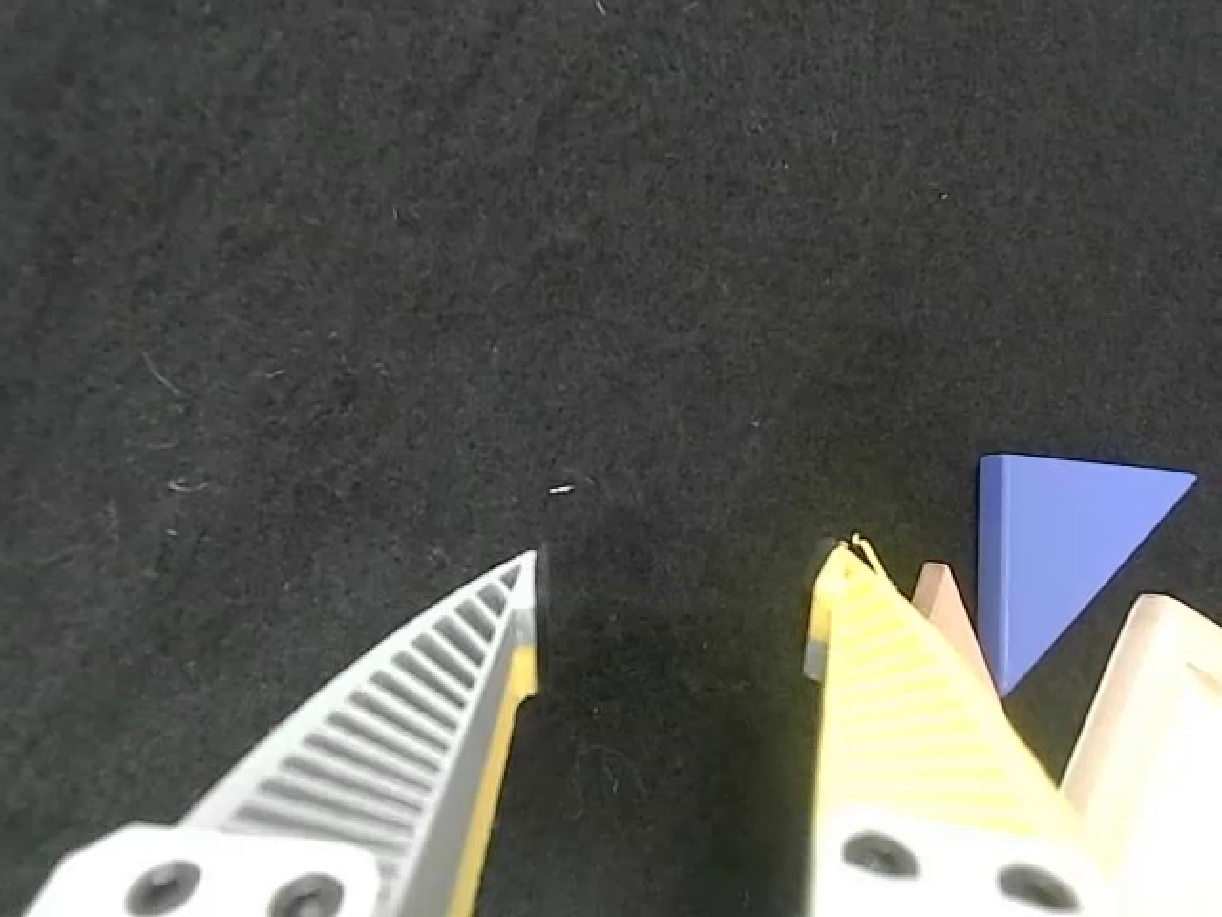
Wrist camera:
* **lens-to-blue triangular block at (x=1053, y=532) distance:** 17.2 cm
